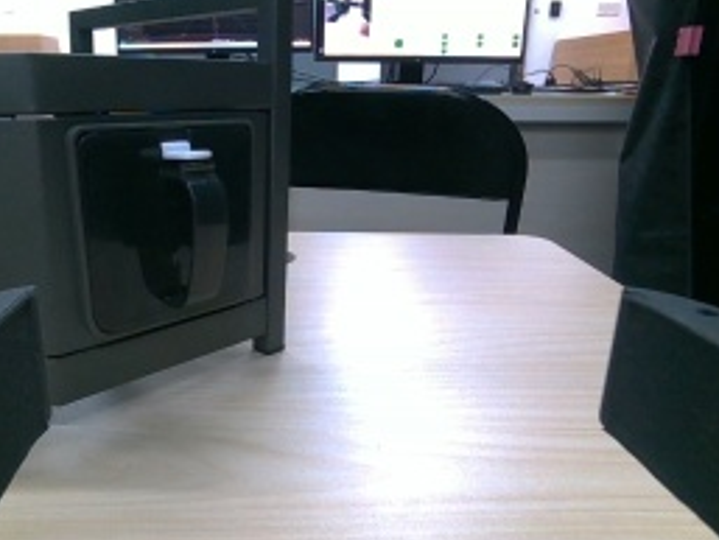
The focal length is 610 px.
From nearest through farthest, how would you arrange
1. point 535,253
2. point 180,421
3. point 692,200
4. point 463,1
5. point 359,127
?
point 180,421 → point 535,253 → point 359,127 → point 692,200 → point 463,1

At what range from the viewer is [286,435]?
0.22m

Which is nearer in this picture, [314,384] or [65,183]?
[65,183]

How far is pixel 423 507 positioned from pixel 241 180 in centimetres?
13.7

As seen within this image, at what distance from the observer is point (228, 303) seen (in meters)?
0.25

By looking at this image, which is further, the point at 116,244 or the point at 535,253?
the point at 535,253

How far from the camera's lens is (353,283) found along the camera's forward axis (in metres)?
0.42

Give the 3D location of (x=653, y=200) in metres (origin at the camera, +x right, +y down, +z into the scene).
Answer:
(0.601, -0.145, 1.367)

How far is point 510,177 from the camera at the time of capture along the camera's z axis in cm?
95.7

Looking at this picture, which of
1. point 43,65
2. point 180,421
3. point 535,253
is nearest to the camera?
point 43,65

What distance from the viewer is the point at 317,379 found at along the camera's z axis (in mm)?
270

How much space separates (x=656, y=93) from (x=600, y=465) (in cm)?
129.1

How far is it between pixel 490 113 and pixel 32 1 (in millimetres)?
3472

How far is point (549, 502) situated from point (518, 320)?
0.17 metres

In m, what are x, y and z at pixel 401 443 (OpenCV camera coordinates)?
(0.014, 0.063, 0.225)

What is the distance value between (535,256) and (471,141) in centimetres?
47.5

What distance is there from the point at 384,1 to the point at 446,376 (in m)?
1.71

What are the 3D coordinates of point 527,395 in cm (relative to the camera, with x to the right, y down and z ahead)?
(7.0, 5.3, 27.1)

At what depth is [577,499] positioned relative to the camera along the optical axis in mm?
202

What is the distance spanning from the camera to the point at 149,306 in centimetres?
21.5

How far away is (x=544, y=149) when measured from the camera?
1.65m

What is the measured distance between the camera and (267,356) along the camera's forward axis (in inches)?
11.38

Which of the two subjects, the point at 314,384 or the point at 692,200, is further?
the point at 692,200
